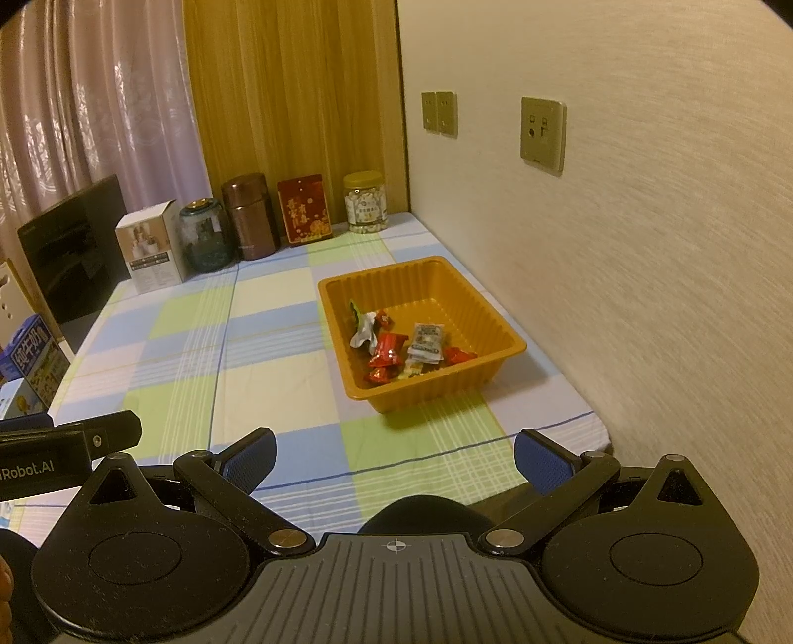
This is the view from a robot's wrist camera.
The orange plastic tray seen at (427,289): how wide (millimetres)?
About 213 mm.
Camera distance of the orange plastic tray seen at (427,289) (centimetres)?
About 61.8 cm.
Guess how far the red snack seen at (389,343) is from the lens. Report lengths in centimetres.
About 49.2 cm.
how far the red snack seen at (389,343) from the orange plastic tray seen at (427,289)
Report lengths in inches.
About 6.6 in.
